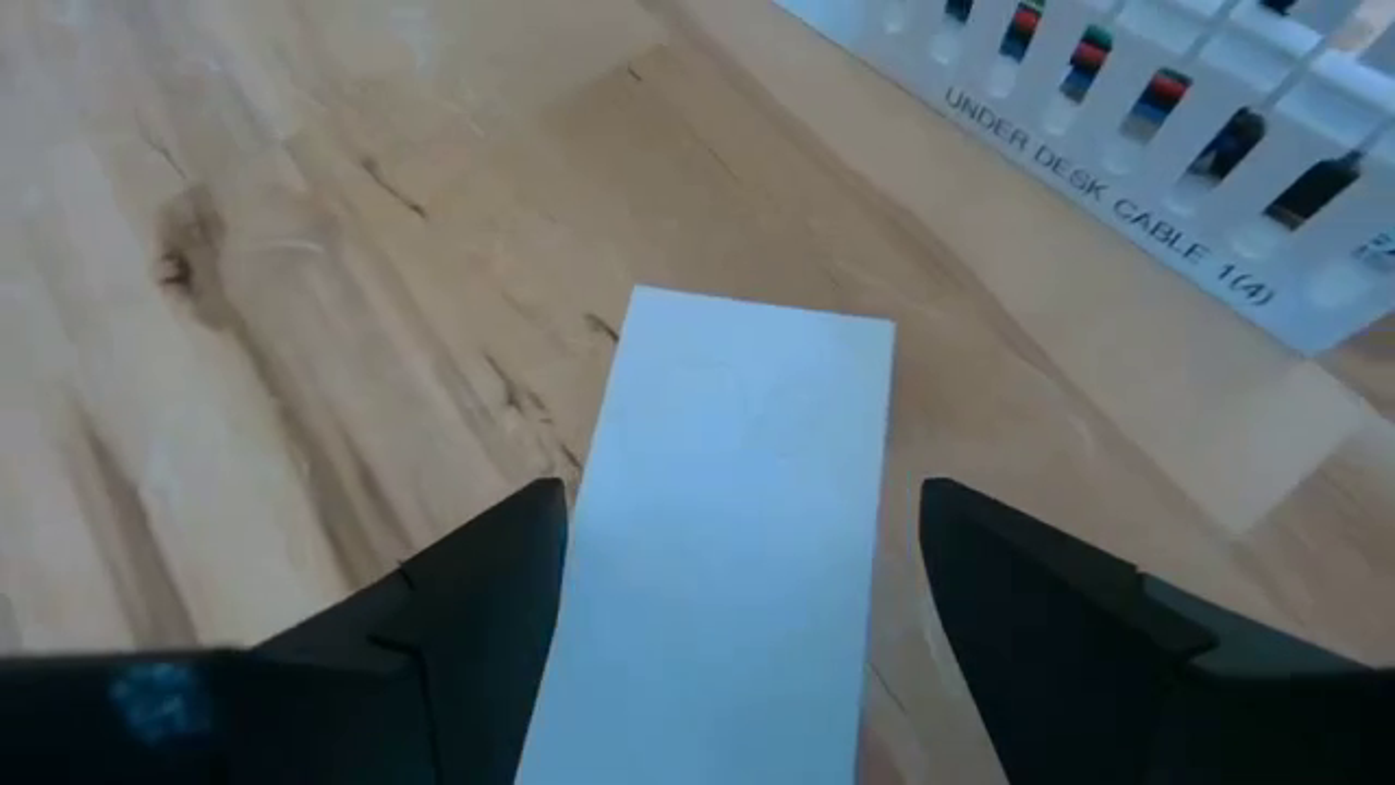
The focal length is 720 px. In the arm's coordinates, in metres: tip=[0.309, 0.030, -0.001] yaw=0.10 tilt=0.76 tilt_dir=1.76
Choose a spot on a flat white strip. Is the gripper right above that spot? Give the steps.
Flat white strip: at (742, 480)
Where the gripper would land: (759, 515)
Error right in the image ≈ -0.002 m
Error up in the image ≈ 0.005 m
Image right, in the arm's axes = (cos(yaw), sin(yaw)) = (cos(0.10), sin(0.10)) = (0.995, 0.100)
Image up, in the arm's axes = (-sin(yaw), cos(yaw)) = (-0.100, 0.995)
Move = error right × image right + error up × image up = -0.002 × (0.995, 0.100) + 0.005 × (-0.100, 0.995) = (-0.002, 0.005) m
New position = tip + move = (0.309, 0.030) + (-0.002, 0.005) = (0.307, 0.035) m
Distance to move = √((-0.002)² + 0.005²) = 0.005 m
Lined up (within 0.02 m)? 0.005 < 0.02, so yes
